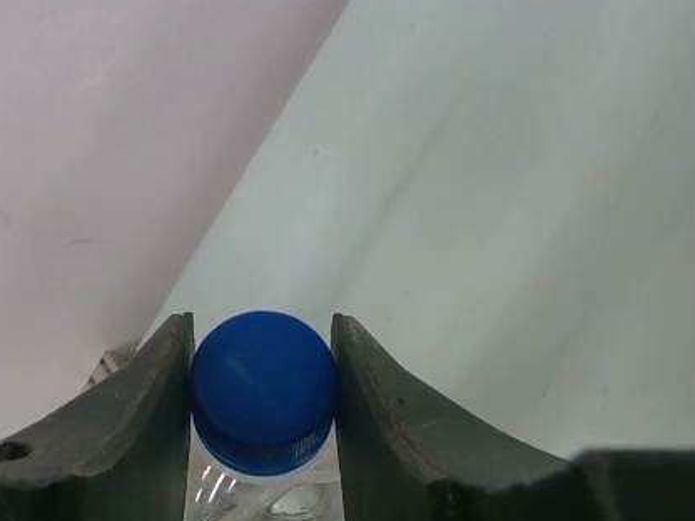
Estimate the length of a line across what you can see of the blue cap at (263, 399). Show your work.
Physical span ≈ 3.3 cm
Endpoints: (263, 311), (263, 475)
Span in the image = 475 − 311 = 164 px
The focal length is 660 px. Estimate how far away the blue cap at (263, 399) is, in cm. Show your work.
Distance from the camera = focal length × physical span ÷ span in the image = 660 × 3.3 ÷ 164 = 13.3 cm
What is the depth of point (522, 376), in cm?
46.7
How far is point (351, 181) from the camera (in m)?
0.681
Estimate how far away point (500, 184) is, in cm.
54.8
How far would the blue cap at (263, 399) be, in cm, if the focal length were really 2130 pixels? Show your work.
Distance from the camera = focal length × physical span ÷ span in the image = 2130 × 3.3 ÷ 164 = 42.9 cm
